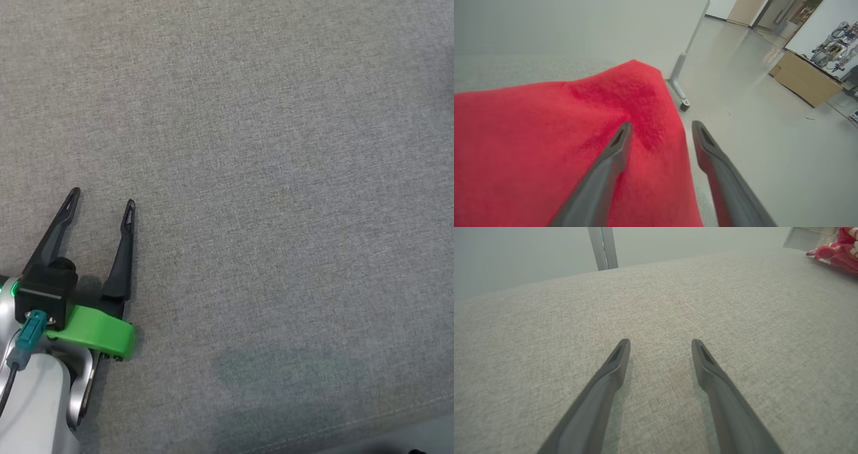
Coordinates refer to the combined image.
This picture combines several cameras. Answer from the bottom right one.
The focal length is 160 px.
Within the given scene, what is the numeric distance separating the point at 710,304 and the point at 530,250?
0.534 meters

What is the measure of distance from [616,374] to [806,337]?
0.163 metres

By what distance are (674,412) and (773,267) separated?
0.304 m

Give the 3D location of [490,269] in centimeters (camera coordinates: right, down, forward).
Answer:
(-46.4, -18.6, 40.1)

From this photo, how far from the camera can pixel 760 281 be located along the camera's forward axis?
21.0 centimetres

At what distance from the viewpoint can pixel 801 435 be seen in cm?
7.9

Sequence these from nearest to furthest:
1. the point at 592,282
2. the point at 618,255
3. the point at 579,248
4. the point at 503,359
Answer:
1. the point at 503,359
2. the point at 592,282
3. the point at 579,248
4. the point at 618,255

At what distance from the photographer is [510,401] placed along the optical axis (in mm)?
90

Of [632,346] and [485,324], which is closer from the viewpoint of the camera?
[632,346]

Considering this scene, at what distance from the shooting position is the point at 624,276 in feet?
0.760

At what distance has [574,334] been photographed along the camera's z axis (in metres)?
0.132

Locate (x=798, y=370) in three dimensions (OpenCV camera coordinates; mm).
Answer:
(103, 26, 107)

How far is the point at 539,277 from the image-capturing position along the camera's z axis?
1.540ft

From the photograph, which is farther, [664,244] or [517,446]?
[664,244]

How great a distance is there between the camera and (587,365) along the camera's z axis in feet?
0.357

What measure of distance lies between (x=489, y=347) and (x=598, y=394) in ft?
0.424

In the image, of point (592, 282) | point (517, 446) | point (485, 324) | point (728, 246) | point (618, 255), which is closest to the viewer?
point (517, 446)

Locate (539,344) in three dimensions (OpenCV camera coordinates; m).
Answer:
(-0.096, 0.008, 0.124)

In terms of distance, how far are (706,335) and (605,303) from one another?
111 millimetres

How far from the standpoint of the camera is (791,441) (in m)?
0.077

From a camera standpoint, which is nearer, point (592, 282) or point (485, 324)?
point (485, 324)

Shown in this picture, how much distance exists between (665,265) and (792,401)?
0.817 ft

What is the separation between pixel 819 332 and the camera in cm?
13.7
